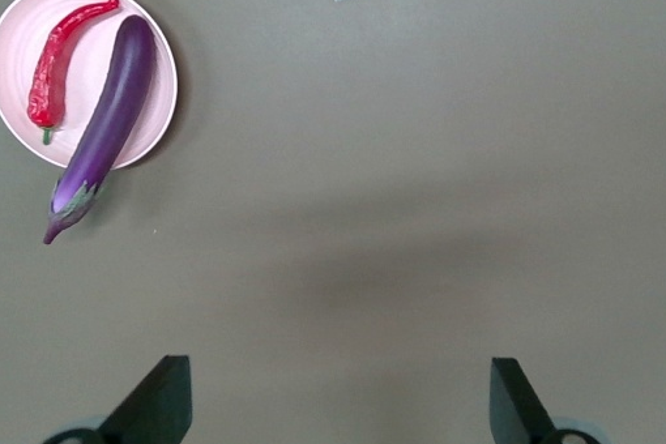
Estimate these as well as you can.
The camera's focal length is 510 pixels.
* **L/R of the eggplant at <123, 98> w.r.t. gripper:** Left.
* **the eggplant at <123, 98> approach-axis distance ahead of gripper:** 35.5 cm.
